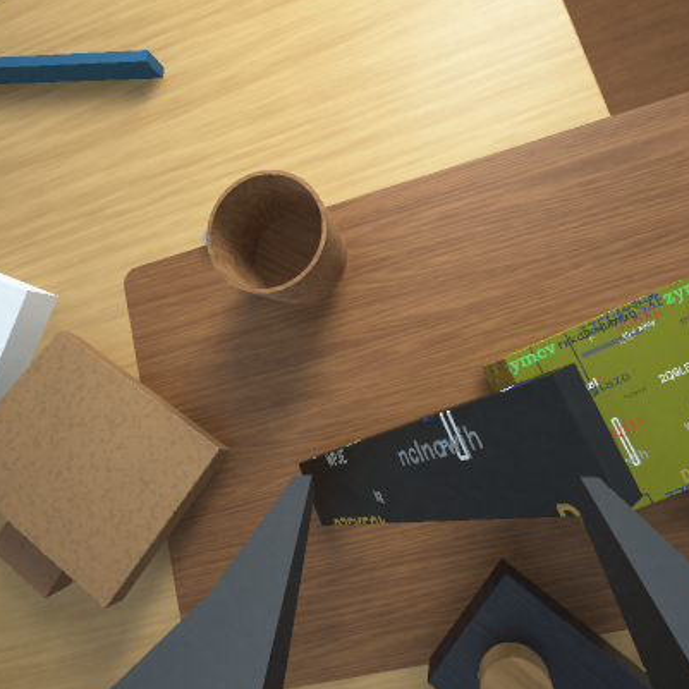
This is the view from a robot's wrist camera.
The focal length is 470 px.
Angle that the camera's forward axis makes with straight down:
14 deg
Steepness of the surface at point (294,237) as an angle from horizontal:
0 deg
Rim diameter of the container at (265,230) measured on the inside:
66 mm
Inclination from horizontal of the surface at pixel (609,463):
40 deg
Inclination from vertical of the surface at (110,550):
78 deg
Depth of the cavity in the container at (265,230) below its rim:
55 mm
